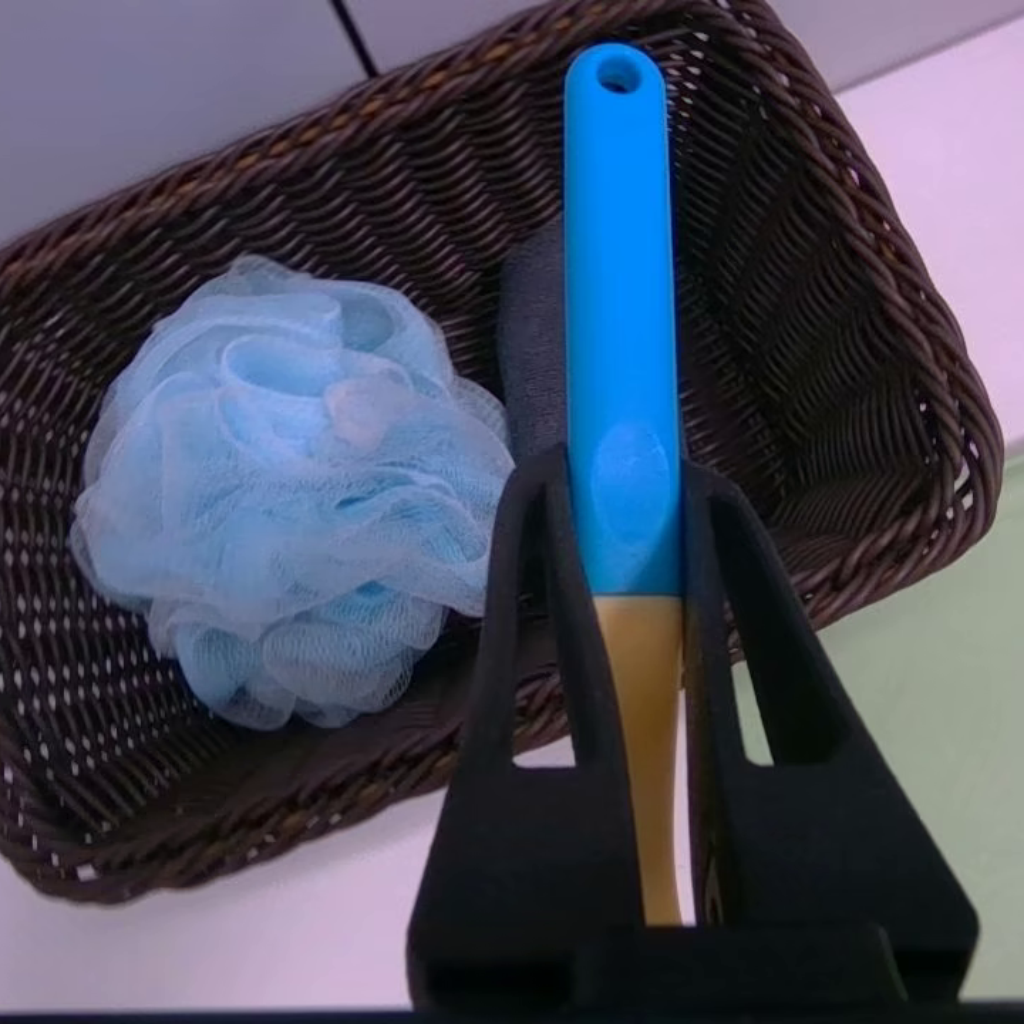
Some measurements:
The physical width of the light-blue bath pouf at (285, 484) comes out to 11.8 centimetres.
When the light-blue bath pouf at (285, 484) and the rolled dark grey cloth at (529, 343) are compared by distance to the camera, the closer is the light-blue bath pouf.
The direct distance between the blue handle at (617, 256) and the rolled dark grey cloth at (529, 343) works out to 19.7 centimetres.
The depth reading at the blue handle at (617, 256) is 11.3 centimetres.
